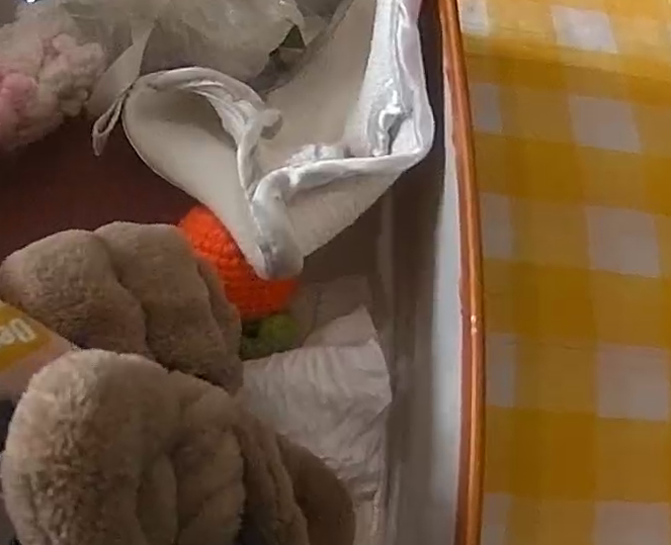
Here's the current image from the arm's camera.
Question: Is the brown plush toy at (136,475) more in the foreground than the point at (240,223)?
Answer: yes

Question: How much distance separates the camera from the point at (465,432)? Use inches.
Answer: Close to 5 in.

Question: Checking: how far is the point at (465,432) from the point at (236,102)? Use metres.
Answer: About 0.13 m apart.

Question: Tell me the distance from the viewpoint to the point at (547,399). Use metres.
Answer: 0.25 m from the camera.

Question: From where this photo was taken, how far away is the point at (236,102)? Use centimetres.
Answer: About 23 cm from the camera.

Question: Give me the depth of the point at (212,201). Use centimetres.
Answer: About 21 cm.

